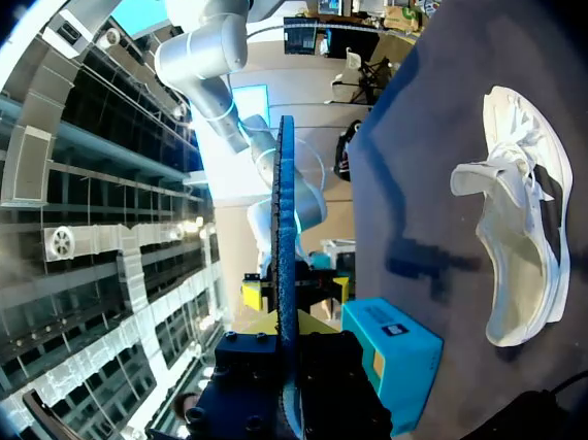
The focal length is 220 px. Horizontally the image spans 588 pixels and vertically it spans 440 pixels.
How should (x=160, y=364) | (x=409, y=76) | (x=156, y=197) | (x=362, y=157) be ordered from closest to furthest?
1. (x=409, y=76)
2. (x=362, y=157)
3. (x=160, y=364)
4. (x=156, y=197)

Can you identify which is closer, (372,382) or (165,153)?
(372,382)

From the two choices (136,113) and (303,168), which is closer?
(303,168)

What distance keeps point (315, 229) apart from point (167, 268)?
4153mm

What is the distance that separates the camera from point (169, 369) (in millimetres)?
3742

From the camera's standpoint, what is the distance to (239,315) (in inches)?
101.55

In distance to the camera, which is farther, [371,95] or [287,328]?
[371,95]

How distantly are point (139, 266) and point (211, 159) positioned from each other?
3099 mm

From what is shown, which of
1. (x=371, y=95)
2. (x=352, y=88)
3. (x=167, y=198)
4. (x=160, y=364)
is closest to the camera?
(x=352, y=88)

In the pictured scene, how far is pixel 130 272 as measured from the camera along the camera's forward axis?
10.332ft

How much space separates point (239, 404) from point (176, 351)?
597.2 cm

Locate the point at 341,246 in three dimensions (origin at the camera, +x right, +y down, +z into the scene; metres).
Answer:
(0.450, 0.249, 2.004)

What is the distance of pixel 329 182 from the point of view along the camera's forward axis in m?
2.30

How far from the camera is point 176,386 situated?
3609mm

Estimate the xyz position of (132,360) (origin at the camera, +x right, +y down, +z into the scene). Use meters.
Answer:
(-3.230, 2.781, 2.773)

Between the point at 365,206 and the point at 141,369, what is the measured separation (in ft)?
16.76

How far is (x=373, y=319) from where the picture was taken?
1.616 feet

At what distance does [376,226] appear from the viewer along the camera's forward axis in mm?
732

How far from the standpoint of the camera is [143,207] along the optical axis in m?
4.03

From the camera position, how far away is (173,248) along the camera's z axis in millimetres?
4931

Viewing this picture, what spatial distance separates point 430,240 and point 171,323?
5590mm

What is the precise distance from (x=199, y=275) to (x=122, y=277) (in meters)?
2.58

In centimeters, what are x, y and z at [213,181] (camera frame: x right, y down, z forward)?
(-78.8, -37.7, 201.0)
